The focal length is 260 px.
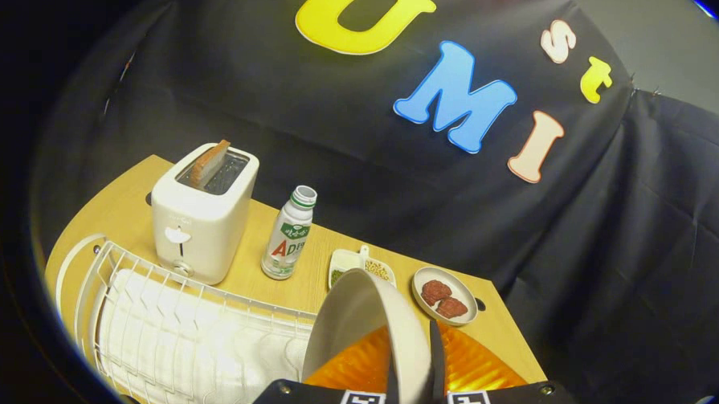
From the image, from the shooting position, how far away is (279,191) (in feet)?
2.387

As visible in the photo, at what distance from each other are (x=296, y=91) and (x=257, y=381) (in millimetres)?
672

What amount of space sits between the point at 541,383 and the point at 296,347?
0.360 m

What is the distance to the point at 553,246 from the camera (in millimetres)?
874

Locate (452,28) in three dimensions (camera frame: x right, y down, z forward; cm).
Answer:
(22.2, -58.5, 56.6)

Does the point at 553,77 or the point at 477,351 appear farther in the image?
the point at 553,77

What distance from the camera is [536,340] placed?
77.1 centimetres

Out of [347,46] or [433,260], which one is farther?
[433,260]

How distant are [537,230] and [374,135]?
0.815 m

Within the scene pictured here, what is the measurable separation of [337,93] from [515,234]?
87.0 cm

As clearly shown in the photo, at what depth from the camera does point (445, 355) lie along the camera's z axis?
0.289 feet

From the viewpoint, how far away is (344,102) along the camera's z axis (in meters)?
0.639

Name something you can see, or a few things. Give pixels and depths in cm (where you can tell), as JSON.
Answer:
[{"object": "white wire dish rack", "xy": [173, 330]}, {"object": "small bottle", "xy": [288, 233], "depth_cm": 37.5}, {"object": "white plate", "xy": [363, 323]}, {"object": "white toaster", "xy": [202, 211], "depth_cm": 28.3}, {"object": "orange ribbed mat", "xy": [475, 367], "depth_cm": 7.5}, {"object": "wooden table", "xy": [122, 223]}]

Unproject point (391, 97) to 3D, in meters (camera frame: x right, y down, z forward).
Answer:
(0.072, -0.321, 0.653)

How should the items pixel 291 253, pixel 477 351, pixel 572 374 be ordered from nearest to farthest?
pixel 477 351 < pixel 291 253 < pixel 572 374

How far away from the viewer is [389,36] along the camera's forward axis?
0.562m

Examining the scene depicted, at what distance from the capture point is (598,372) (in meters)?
0.438

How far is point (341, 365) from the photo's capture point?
0.292 ft
